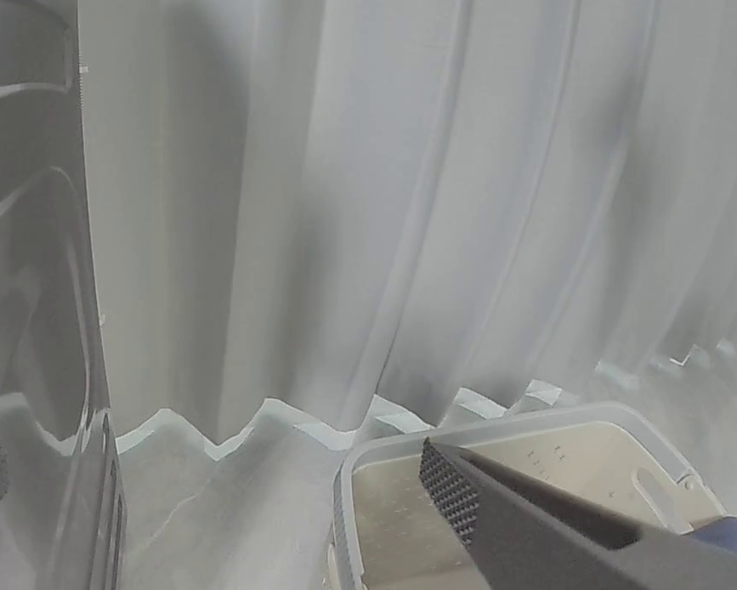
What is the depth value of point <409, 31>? 0.490 metres
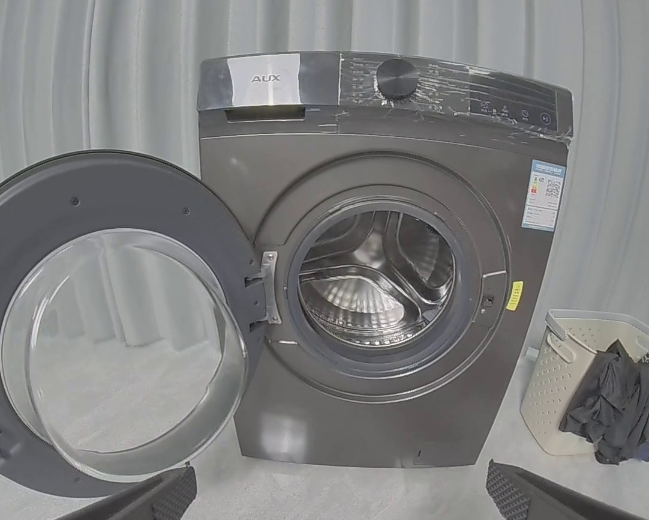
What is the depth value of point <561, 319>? 0.753 metres
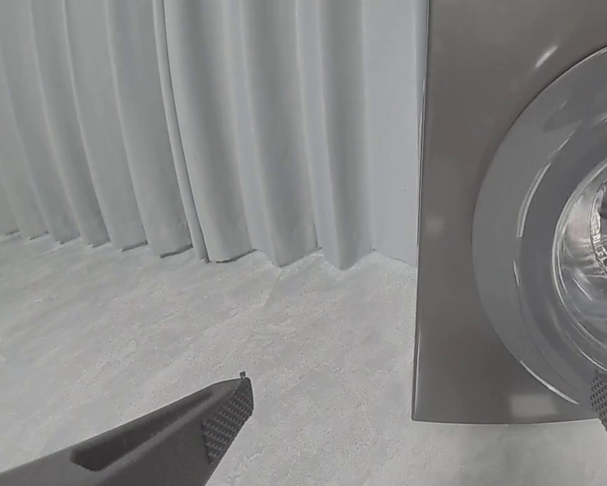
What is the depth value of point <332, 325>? 0.906 metres
